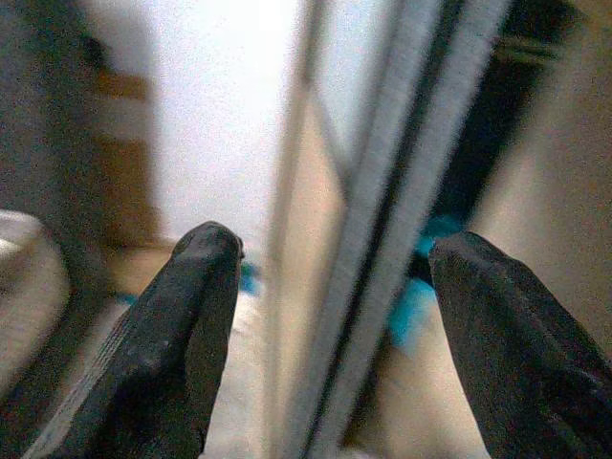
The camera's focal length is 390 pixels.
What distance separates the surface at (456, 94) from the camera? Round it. Estimated at 0.25 m.
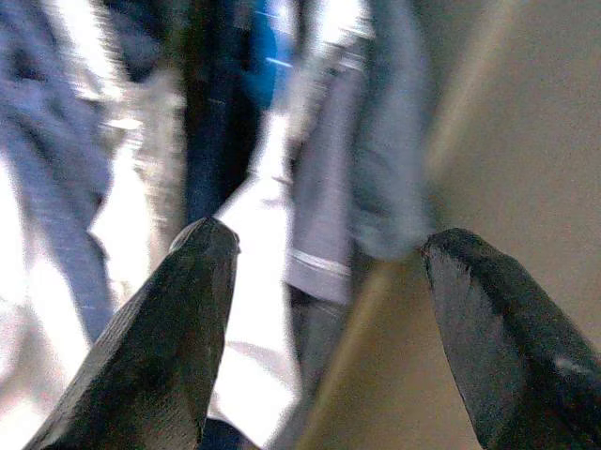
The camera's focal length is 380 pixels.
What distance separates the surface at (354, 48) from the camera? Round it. Estimated at 0.21 m.
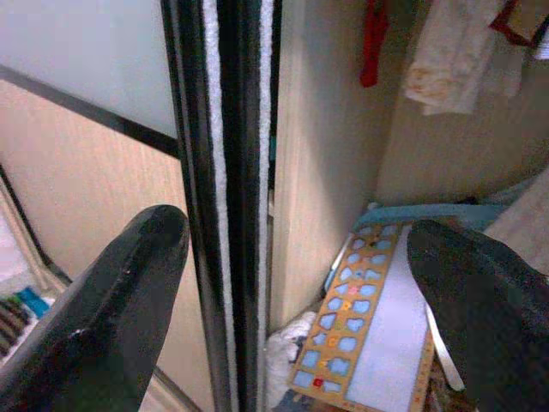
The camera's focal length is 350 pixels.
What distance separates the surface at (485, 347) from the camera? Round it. Estimated at 0.07 m.
